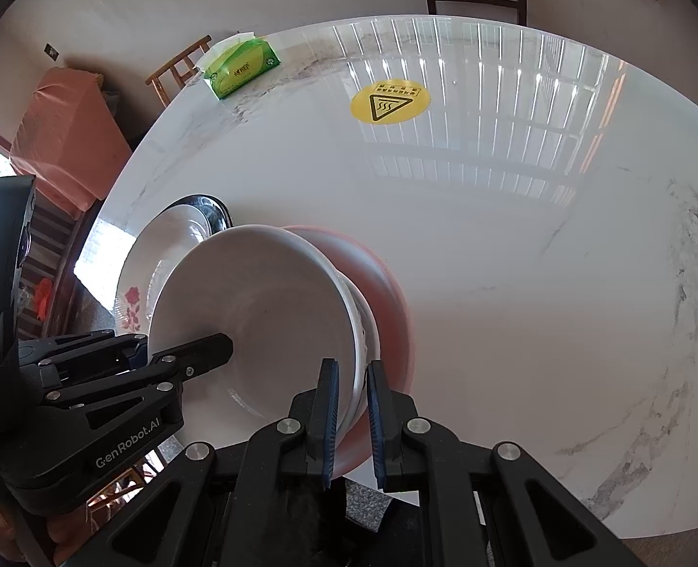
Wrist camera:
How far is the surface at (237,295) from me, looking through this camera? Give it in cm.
15.7 centimeters or so.
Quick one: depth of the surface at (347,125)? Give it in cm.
I'd say 30.9 centimeters.
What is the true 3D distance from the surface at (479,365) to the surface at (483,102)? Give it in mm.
Around 285 millimeters.
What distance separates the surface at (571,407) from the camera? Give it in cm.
It's 15.9 centimeters away.
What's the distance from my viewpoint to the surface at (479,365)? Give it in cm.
Approximately 19.3 centimeters.
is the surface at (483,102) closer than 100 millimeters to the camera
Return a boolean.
false
